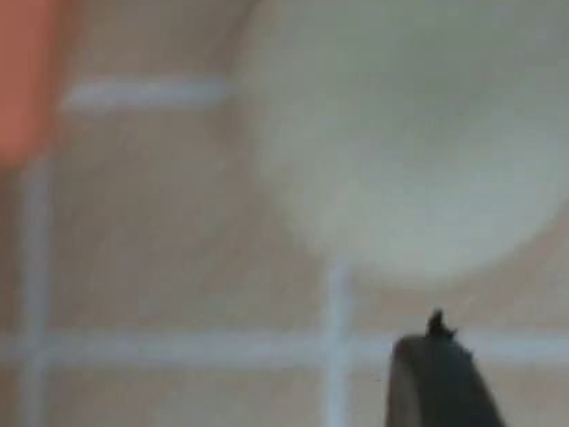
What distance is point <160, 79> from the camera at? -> 20.7 cm
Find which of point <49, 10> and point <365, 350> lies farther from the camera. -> point <365, 350>
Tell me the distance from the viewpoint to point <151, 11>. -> 20.6 cm
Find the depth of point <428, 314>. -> 21.0 cm
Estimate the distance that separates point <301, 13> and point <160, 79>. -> 3.7 cm
